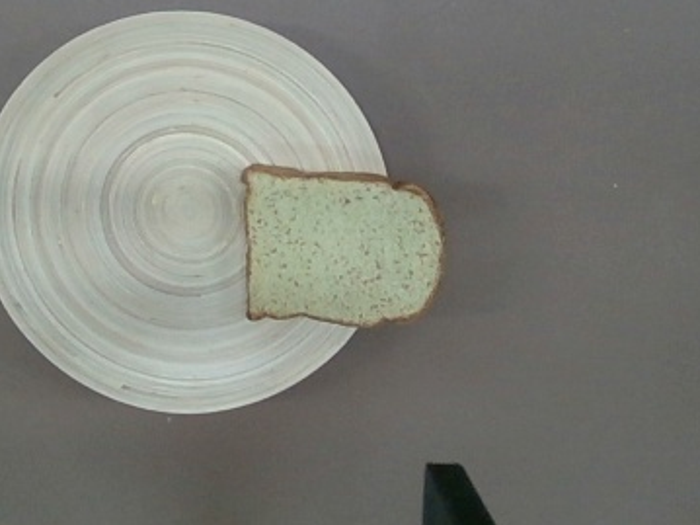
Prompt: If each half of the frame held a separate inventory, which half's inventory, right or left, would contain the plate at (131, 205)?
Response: left

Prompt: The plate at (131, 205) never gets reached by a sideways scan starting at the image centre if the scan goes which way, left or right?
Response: right

